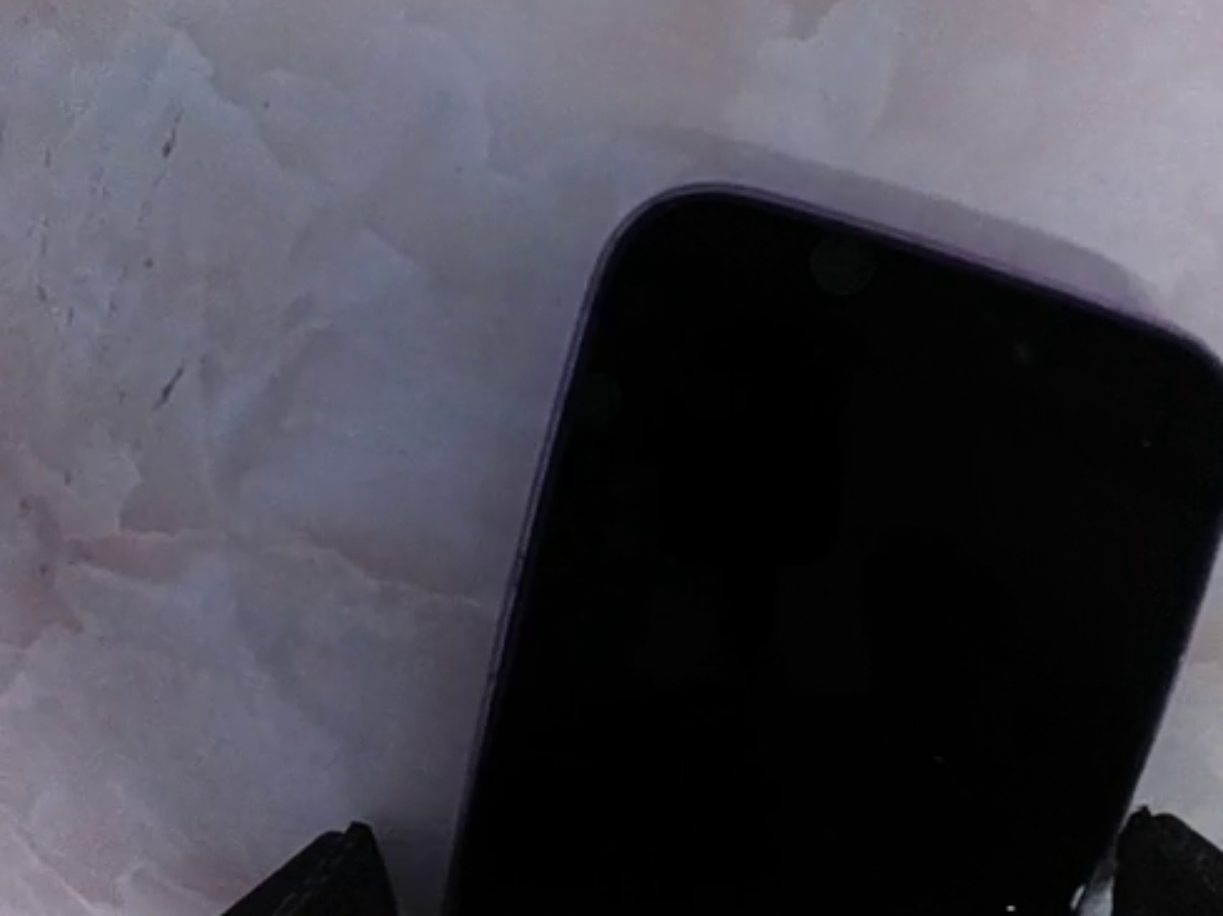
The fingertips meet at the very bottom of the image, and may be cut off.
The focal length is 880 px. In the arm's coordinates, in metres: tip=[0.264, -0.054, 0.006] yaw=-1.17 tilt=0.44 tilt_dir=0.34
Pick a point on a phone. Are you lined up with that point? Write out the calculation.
Phone: at (874, 527)
Going straight down, the gripper lands at: (747, 884)
Gap right in the image ≈ 0.014 m
Gap up in the image ≈ 0.043 m
Image right, in the arm's axes = (cos(yaw), sin(yaw)) = (cos(-1.17), sin(-1.17)) = (0.390, -0.921)
Image up, in the arm's axes = (-sin(yaw), cos(yaw)) = (0.921, 0.390)
Move = gap right * image right + gap up * image up = 0.014 * (0.390, -0.921) + 0.043 * (0.921, 0.390) = (0.045, 0.004) m
New position = tip + move = (0.264, -0.054) + (0.045, 0.004) = (0.309, -0.050) m
Length of the move = sqrt(0.045^2 + 0.004^2) = 0.045 m
Lined up (within 0.02 m)? 0.045 >= 0.02, so no
